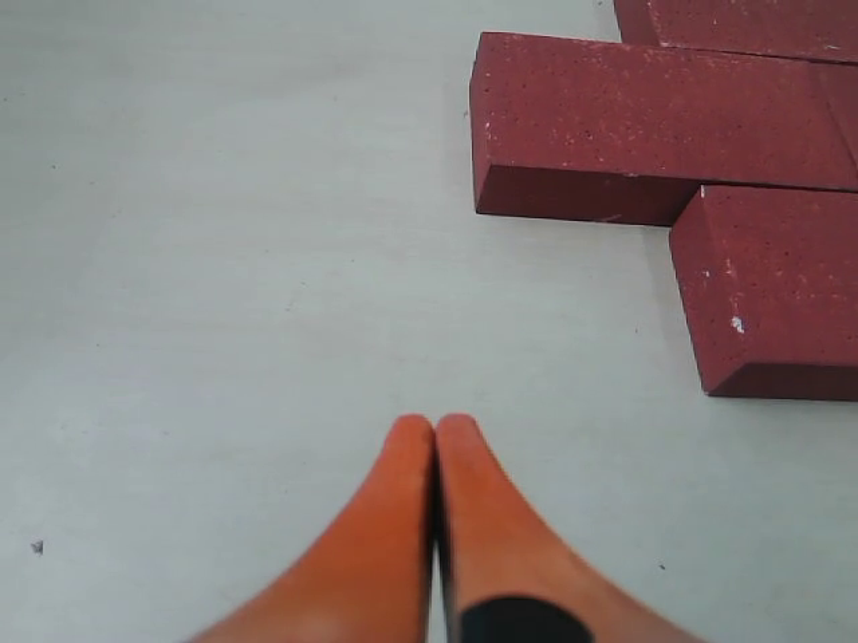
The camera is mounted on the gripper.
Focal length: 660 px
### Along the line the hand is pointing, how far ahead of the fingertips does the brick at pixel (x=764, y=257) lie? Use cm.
26.0 centimeters forward.

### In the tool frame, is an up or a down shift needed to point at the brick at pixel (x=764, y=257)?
Move down.

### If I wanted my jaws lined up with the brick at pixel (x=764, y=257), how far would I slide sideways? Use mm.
Close to 190 millimeters right.

